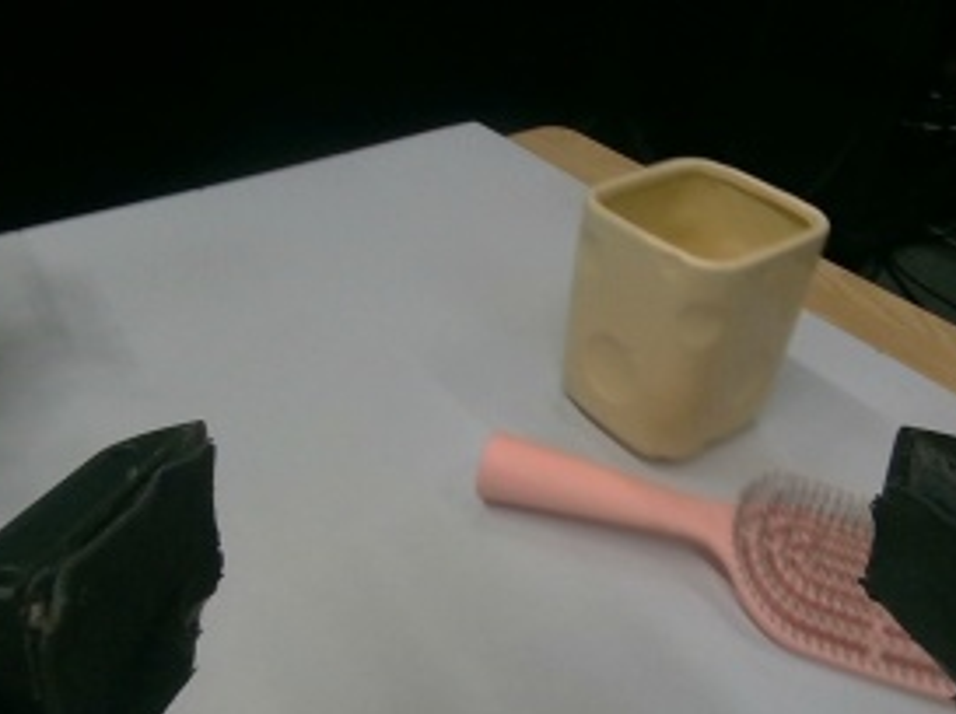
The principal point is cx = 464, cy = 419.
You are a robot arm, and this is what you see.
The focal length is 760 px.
<question>Assuming the axes x right, y down, z forward, what is the location of the pink hairbrush in inches relative to the camera?</question>
<answer>(5.0, 1.8, 11.7)</answer>
<question>What translation vector, in inches, points from the camera to the cup? Axes: x right, y down, z forward.</question>
<answer>(4.7, -3.6, 13.8)</answer>
<question>Provide the 3D position vector of the handle in the camera's frame, axes x right, y down, z forward, in inches.</question>
<answer>(1.2, 1.0, 12.4)</answer>
